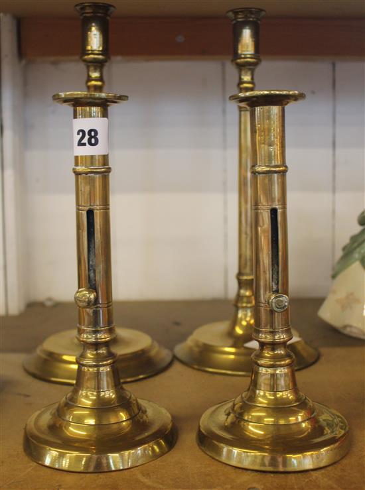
Which is bigger, really: the tall brass candlestick at (x=273, y=380) or the dark slot opening at (x=275, y=249)? The tall brass candlestick
What's the end-to-end length of the circular brass base at (x=98, y=441)? 9.3 centimeters
Planning a pinch grasp on the dark slot opening at (x=275, y=249): how wide is it? 0.4 centimeters
